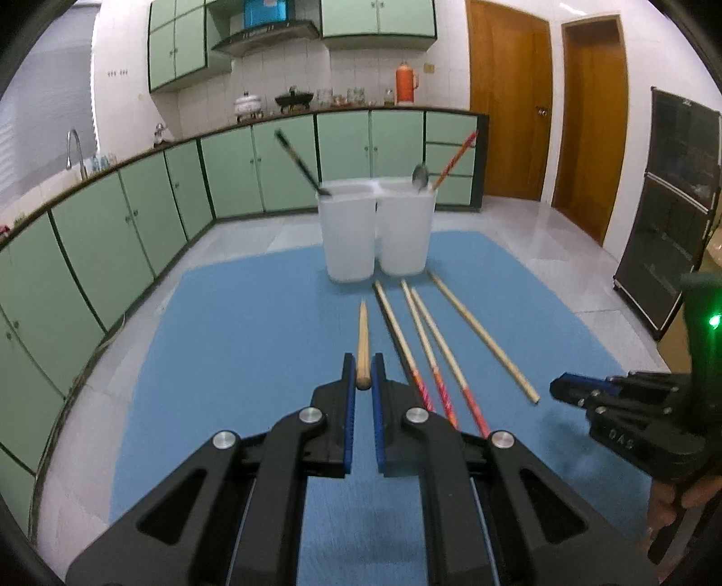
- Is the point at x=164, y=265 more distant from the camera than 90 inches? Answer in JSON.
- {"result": false}
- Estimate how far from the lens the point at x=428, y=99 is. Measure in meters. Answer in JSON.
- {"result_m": 1.857}
